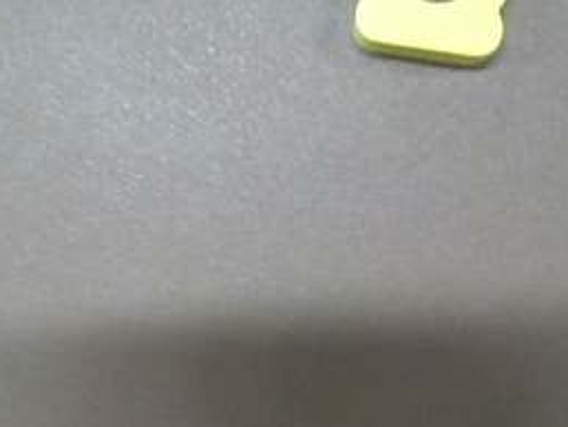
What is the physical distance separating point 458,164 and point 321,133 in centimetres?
2.4

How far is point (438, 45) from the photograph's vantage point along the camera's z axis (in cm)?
14.3

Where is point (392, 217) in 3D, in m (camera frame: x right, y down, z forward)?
(0.019, 0.001, 0.149)

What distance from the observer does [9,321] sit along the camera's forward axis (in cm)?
14.9

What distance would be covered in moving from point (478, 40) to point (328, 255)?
0.042 m

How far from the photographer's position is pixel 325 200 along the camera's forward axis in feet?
0.488

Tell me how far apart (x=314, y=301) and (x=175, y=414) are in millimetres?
32

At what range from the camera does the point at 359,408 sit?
14.8cm

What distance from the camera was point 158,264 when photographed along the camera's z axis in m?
0.149

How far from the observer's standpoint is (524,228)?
0.488ft

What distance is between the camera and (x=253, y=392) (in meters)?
0.148

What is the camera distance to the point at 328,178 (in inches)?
5.86

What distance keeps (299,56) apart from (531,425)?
0.248 feet

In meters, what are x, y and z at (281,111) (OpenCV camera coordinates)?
(0.000, -0.017, 0.149)

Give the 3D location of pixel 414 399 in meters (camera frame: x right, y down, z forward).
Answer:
(0.023, 0.033, 0.148)

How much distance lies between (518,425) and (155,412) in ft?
0.210

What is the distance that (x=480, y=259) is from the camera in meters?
0.149

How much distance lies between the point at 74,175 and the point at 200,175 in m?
0.022
